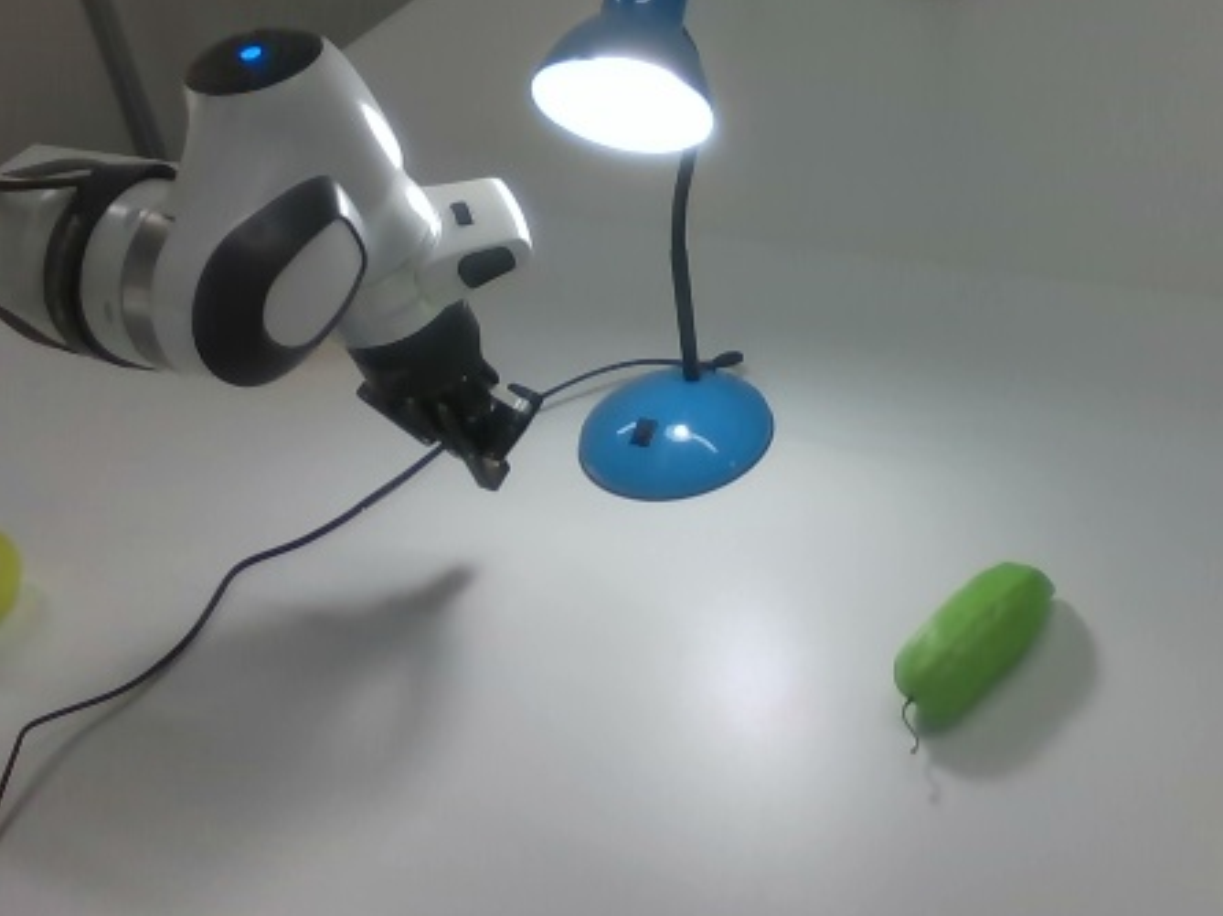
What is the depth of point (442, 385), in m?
0.969
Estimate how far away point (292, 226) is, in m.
0.809
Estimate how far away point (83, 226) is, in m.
0.821
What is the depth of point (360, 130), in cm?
85.1
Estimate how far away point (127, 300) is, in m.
0.803
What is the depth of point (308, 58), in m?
0.824
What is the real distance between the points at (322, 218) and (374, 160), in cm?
5.6
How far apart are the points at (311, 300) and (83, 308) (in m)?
0.112
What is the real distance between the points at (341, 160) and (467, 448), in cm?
25.8
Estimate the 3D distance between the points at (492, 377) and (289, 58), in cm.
25.1
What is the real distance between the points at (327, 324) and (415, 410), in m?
0.189
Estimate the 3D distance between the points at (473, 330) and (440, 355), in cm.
3.1
